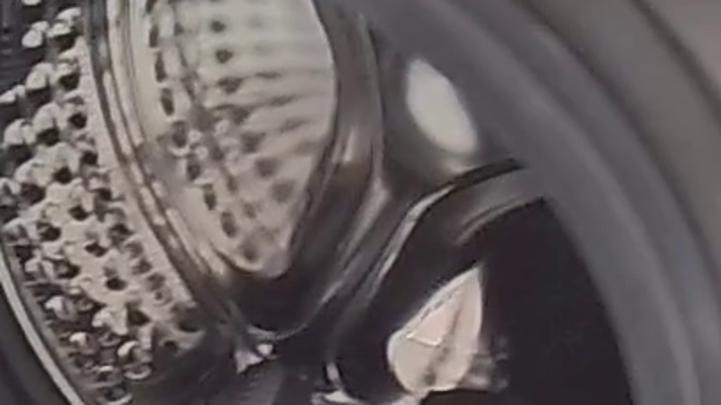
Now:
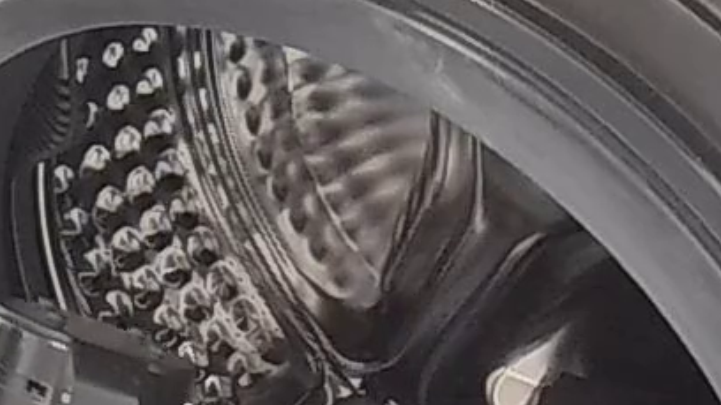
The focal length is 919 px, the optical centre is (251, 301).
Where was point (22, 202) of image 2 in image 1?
out of view
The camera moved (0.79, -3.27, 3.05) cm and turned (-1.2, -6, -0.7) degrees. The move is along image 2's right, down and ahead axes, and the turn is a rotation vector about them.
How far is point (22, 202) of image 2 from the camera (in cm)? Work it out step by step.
Same point in image 1: out of view, so can't triangulate
Depth by eye ≈ 35.5 cm
